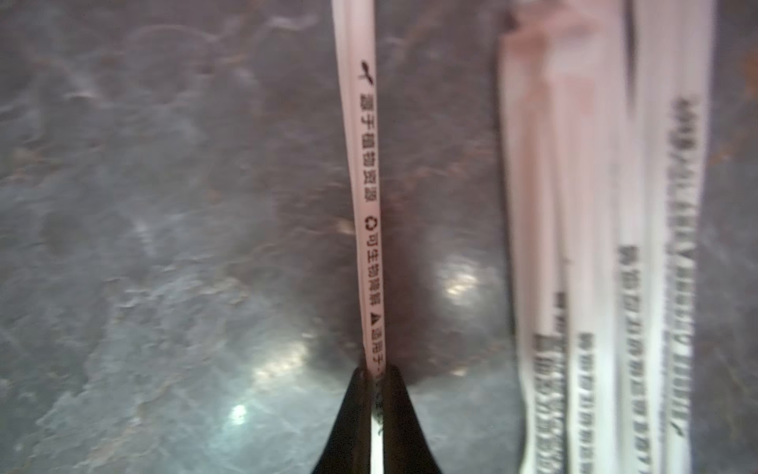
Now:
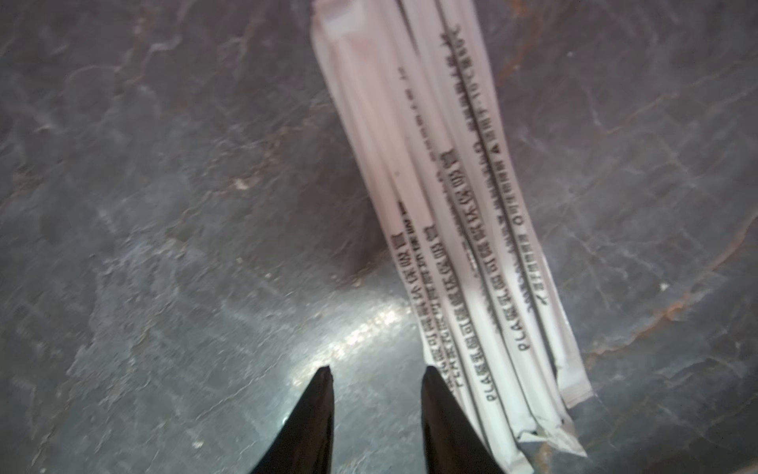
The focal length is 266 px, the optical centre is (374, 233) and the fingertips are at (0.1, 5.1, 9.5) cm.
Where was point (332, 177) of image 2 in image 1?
[466, 242]
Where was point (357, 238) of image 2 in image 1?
[476, 319]
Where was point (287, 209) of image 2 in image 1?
[399, 269]
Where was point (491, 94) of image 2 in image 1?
[701, 187]
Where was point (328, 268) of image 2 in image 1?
[429, 349]
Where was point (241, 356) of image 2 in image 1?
[287, 435]
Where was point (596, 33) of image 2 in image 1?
out of view
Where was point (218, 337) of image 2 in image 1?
[262, 409]
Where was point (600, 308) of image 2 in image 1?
[725, 440]
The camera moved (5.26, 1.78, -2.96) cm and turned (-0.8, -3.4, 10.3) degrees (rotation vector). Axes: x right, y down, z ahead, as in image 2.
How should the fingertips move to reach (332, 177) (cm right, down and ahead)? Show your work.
Match in image 1: (466, 242)
Lens distortion: small
Without the rotation = (466, 242) rotated by (0.8, 3.4, -10.3) degrees = (484, 220)
Parallax in x = 484 - 332 = 152 px
Pixels from centre = 484 - 374 = 110 px
Depth = (focal length * move right - pixels from centre * move ahead) / parallax = (266 * 5.26 - 110 * (-2.96)) / 152 = (1399.16 - (-325.6)) / 152 = 1724.76 / 152 = 11.3 cm
Right of the camera ~ -1.8 cm
Down from the camera ~ -2.2 cm
From the fingertips = (right, down, depth) - fingertips = (-1.8, -2.2, 11.3) - (0.1, 5.1, 9.5) = (-1.9, -7.3, 1.8) cm
Between the fingers? no
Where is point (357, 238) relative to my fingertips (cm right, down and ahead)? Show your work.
Match in image 1: (476, 319)
Lens distortion: small
Without the rotation = (476, 319) rotated by (0.8, 3.4, -10.3) degrees = (508, 296)
Parallax in x = 508 - 357 = 151 px
Pixels from centre = 508 - 374 = 134 px
Depth = (focal length * move right - pixels from centre * move ahead) / parallax = (266 * 5.26 - 134 * (-2.96)) / 151 = (1399.16 - (-396.64)) / 151 = 1795.8 / 151 = 11.9 cm
Right of the camera = (x - centre x) * depth / focal length = (357 - 374) * 11.9 / 266 = -0.8 cm
Down from the camera = (y - centre y) * depth / focal length = (238 - 233) * 11.9 / 266 = 0.2 cm
From the fingertips = (right, down, depth) - fingertips = (-0.8, 0.2, 11.9) - (0.1, 5.1, 9.5) = (-0.9, -4.9, 2.4) cm
Between the fingers? no
